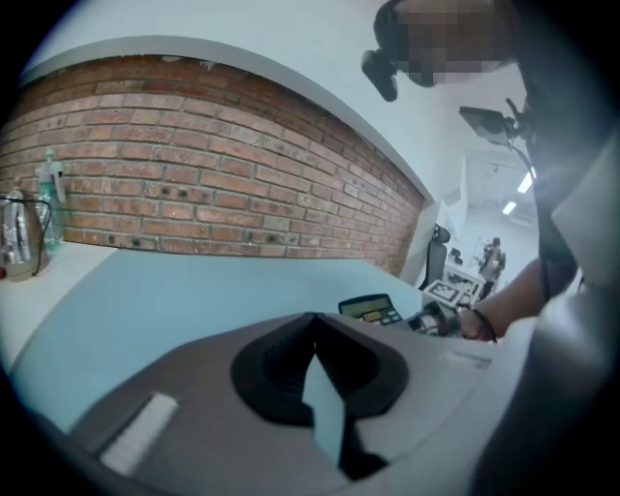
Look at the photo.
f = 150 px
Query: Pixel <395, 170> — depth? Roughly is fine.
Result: 894 mm or so.
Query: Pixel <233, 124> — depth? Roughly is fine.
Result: 368 mm or so.
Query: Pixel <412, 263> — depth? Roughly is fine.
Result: 1422 mm or so.
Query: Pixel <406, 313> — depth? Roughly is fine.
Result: 415 mm or so.
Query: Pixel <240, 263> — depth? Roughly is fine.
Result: 482 mm or so.
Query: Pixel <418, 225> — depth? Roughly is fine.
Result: 1370 mm or so.
